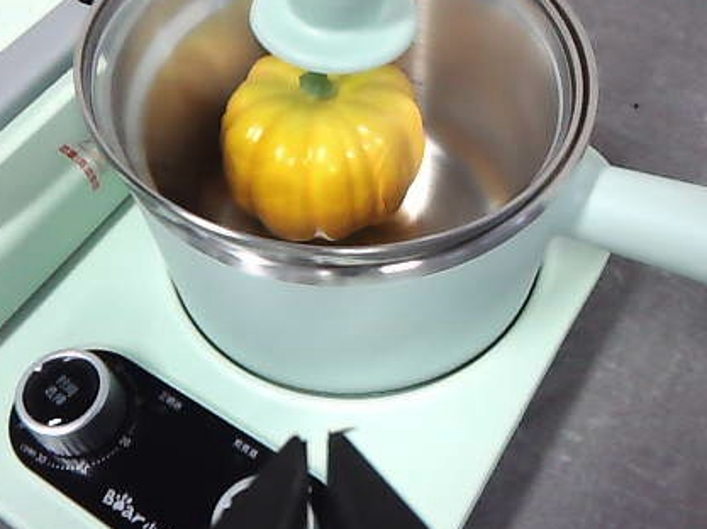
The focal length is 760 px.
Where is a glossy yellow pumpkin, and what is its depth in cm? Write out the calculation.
Position in the image: (324, 151)
Edge pixels: (222, 143), (422, 160)
Size in the image = sqrt((422 - 222)^2 + (160 - 143)^2) = 201 px
True size: about 7.7 cm
Distance from the camera = focal length * true size / size in the image = 760 * 7.7 / 201 = 29.1 cm
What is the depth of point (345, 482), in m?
0.10
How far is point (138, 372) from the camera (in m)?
0.28
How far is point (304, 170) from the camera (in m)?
0.28
